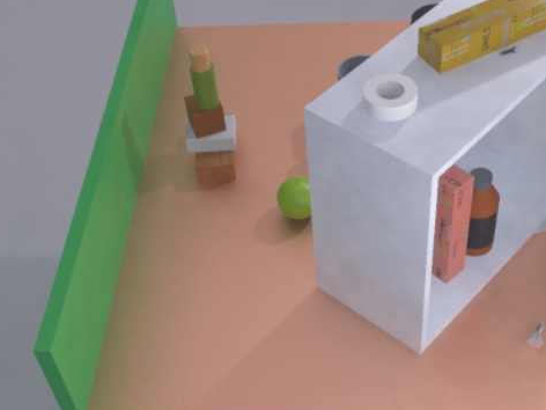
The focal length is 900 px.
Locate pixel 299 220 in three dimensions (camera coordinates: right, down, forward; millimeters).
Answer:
(39, 23, 1332)

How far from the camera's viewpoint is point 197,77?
1314 millimetres

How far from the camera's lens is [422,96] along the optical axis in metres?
1.010

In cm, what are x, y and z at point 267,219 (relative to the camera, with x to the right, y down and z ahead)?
(-0.8, 2.2, 133.9)

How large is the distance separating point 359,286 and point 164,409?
293 mm

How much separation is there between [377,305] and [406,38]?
0.338m

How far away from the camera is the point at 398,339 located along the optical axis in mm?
1169

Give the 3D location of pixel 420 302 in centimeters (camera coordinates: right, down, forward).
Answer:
(17.8, 11.8, 107.8)

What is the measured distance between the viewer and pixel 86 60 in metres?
2.819

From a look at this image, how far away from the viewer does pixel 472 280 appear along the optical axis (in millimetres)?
1213

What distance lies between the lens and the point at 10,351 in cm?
205.9

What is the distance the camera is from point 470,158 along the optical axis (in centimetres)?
137.8

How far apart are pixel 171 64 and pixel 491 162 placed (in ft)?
1.990

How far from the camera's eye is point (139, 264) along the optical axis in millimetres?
1298

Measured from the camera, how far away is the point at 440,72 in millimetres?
1032
